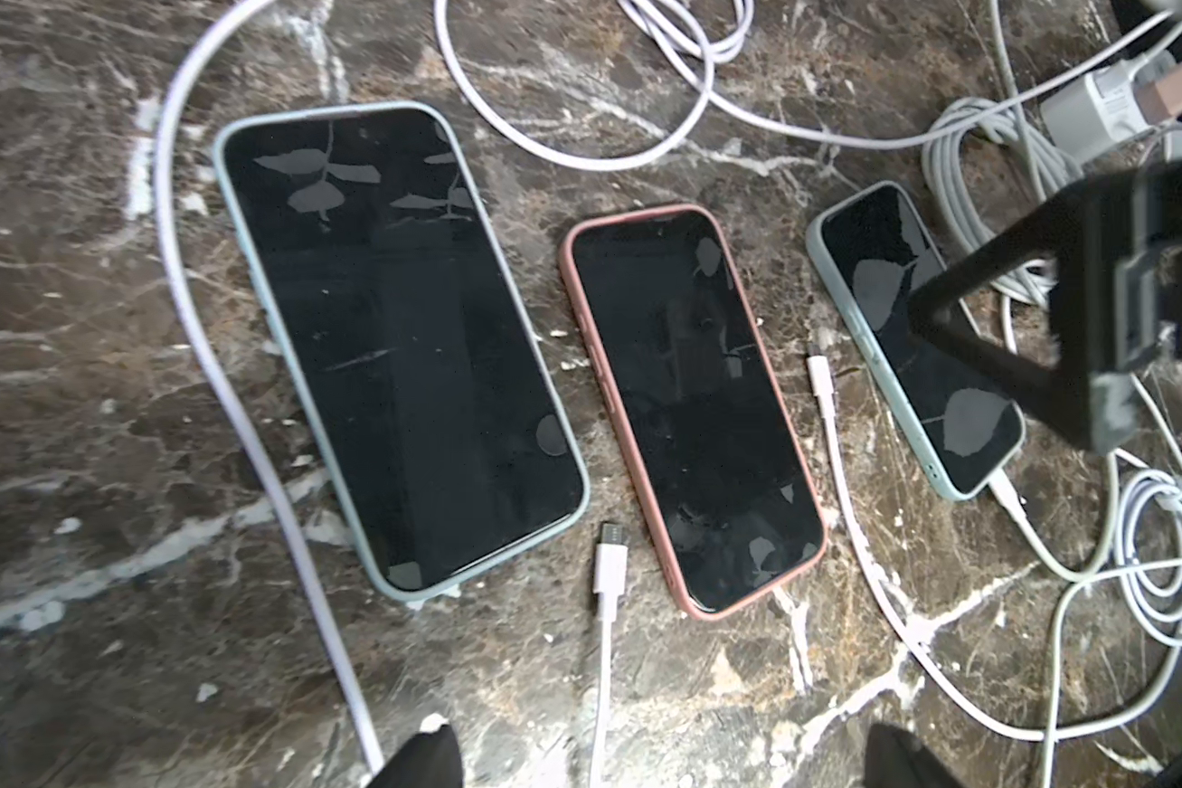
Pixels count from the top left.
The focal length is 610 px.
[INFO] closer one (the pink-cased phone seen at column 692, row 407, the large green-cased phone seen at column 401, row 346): large green-cased phone
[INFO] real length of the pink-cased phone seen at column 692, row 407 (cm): 15
